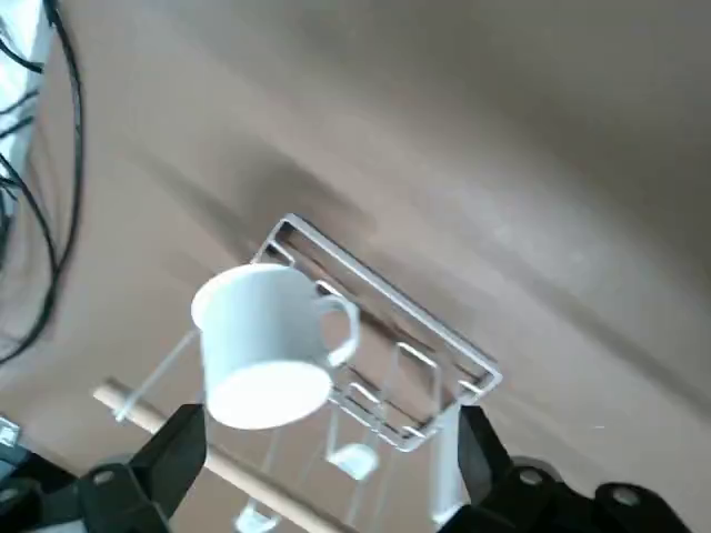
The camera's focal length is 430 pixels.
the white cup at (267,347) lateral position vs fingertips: left: 37 millimeters
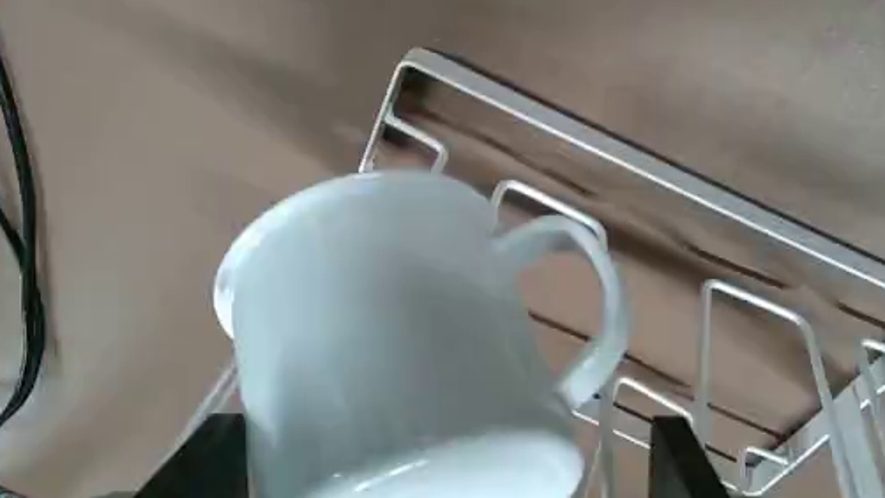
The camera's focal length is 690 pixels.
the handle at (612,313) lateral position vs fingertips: right: 39 millimeters
